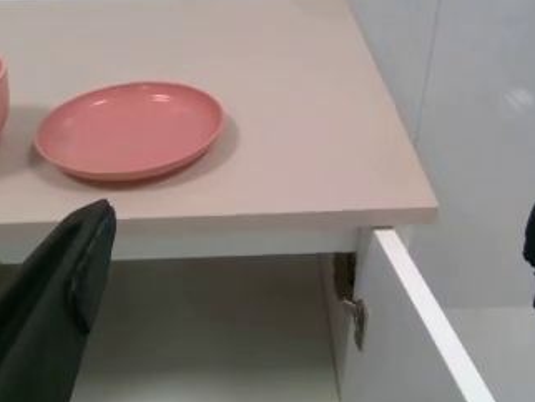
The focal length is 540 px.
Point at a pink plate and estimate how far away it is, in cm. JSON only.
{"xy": [128, 132], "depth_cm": 52.5}
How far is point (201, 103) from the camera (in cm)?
53.4
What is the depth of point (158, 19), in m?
0.78
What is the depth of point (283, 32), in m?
0.72
